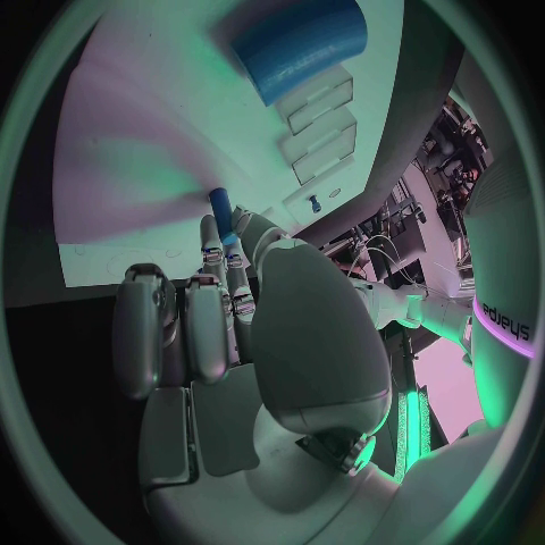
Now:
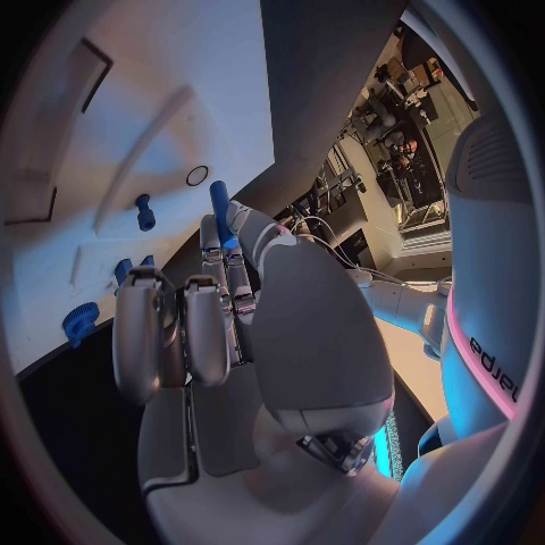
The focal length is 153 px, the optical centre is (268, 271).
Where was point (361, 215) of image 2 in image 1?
[420, 245]
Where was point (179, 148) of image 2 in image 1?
[337, 178]
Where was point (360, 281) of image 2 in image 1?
[414, 293]
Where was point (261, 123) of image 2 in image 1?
[365, 171]
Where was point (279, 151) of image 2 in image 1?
[367, 185]
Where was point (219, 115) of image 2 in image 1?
[353, 167]
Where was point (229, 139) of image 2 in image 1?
[351, 177]
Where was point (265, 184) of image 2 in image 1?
[351, 205]
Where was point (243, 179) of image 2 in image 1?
[345, 200]
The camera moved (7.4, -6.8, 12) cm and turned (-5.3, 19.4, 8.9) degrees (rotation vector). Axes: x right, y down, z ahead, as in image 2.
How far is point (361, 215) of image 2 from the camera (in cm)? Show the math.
In image 1: (420, 245)
Lens distortion: too large to triangulate
Depth by eye ~ 125.9 cm
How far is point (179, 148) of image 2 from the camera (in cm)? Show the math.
In image 1: (337, 178)
Lens distortion: too large to triangulate
Depth by eye ~ 8.1 cm
